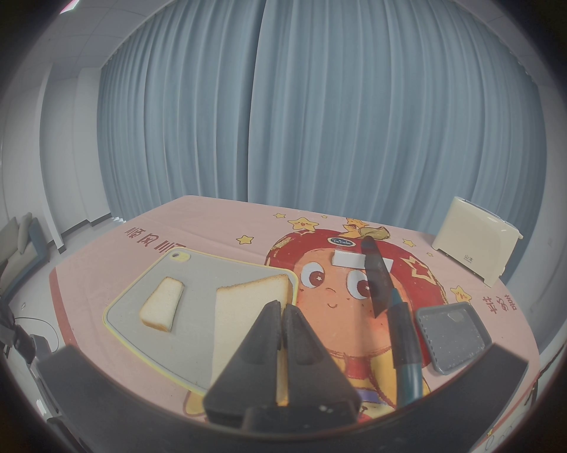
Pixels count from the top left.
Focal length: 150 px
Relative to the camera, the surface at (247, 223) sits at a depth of 16 in.
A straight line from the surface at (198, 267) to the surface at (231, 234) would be 5 in long.
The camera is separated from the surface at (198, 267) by 9 in.
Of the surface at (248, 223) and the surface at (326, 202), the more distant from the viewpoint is the surface at (326, 202).
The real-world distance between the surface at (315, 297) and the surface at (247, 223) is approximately 10 in.
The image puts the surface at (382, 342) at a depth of 5 in.
